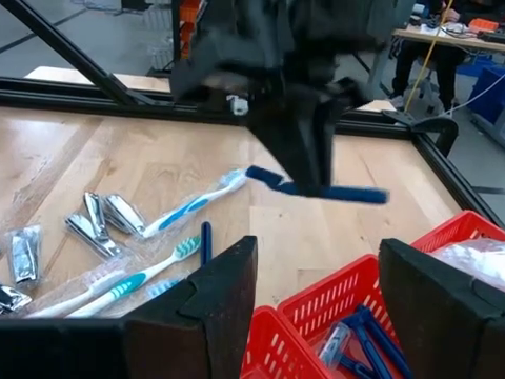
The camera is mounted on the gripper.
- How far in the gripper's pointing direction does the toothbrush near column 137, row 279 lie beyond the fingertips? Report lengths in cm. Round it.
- 17 cm
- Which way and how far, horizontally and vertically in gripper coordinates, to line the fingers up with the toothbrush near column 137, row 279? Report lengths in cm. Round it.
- left by 14 cm; down by 13 cm
